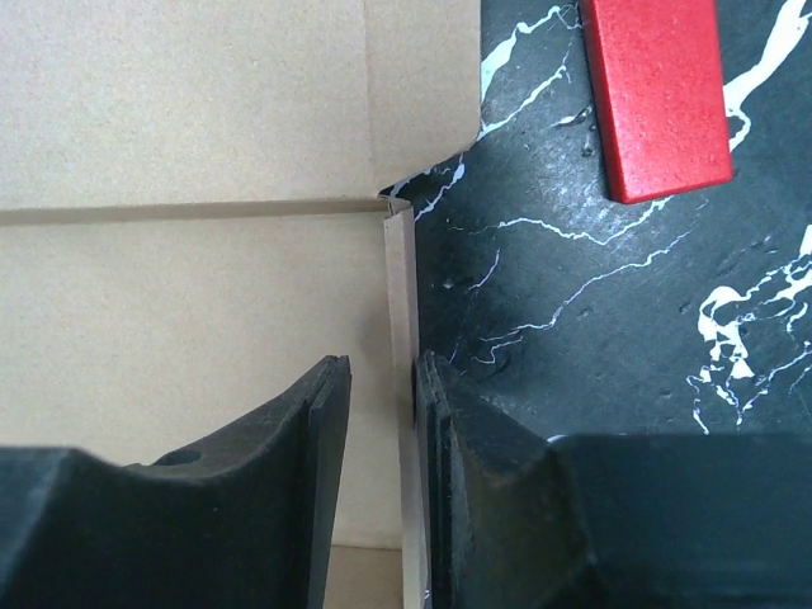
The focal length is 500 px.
1. How much approach distance remains between the fingertips and the box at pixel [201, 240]? A rough figure will do. Say it as you would aloud.
Forty millimetres
2. How much distance separates the camera from the red block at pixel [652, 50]? A rough figure will do. Say it as you would aloud.
One hundred twenty-four millimetres
3. Is the gripper to the left of the red block in the image? True or false?
True
4. The box is to the right of the end effector, true? True or false?
False
